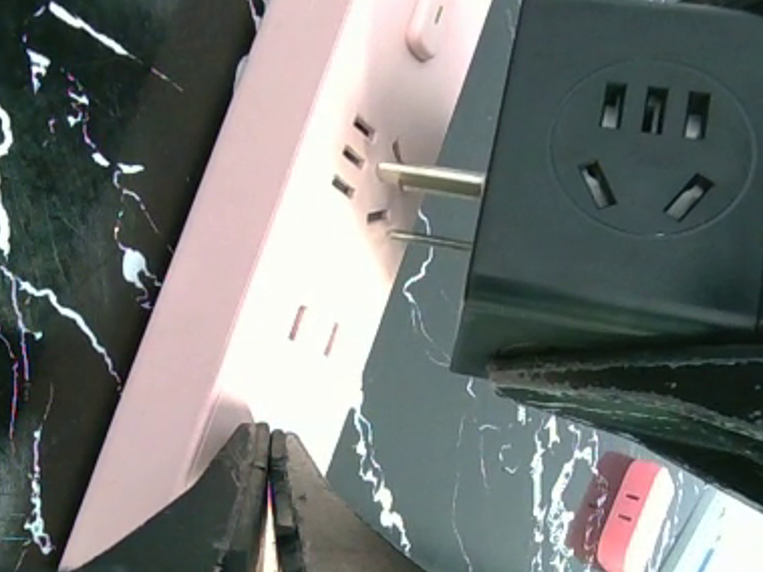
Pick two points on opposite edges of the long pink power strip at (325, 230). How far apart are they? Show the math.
Physical size ~ 4.7 cm
Edge pixels: (200, 185), (399, 258)
Apparent size = sqrt((399 - 200)**2 + (258 - 185)**2) = 212 px
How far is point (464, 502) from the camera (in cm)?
29.7
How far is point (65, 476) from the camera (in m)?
0.158
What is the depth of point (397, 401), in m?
0.246
